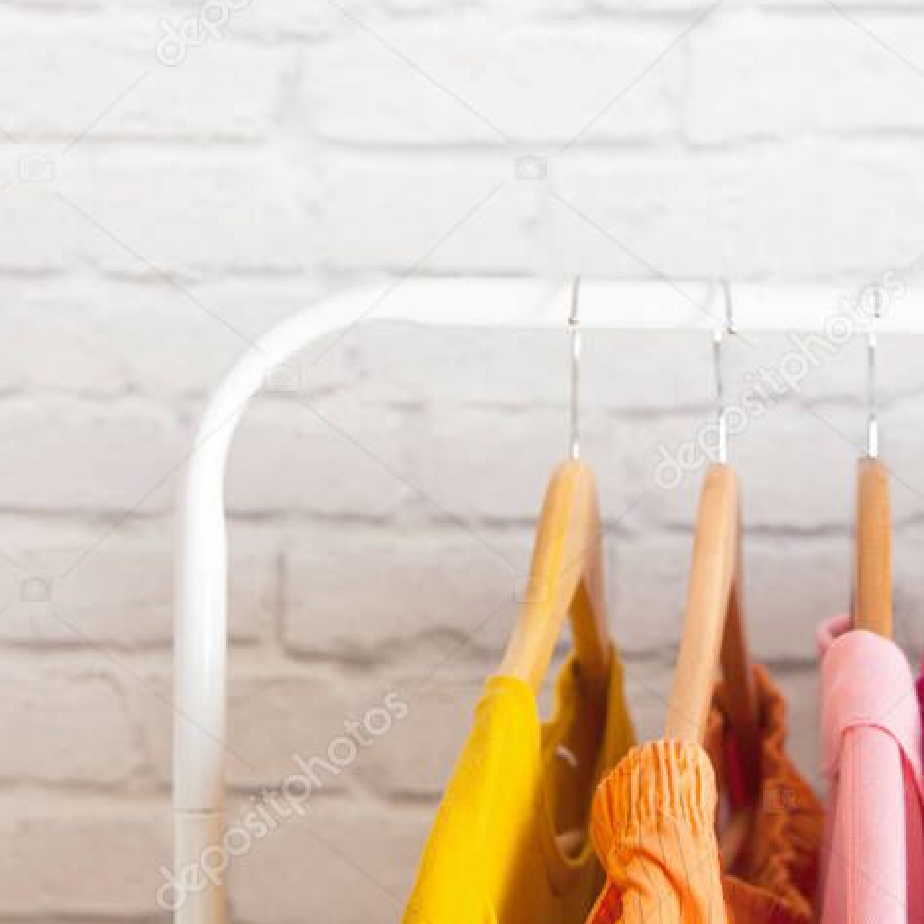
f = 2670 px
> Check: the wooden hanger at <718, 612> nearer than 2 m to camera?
yes
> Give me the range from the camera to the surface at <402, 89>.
1.27 m
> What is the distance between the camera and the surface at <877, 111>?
1.26 m
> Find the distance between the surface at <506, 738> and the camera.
0.94 m
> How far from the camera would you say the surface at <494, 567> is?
1.30 m
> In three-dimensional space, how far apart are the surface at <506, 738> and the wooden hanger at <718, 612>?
0.10 m
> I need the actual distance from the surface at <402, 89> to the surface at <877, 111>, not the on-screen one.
0.23 m
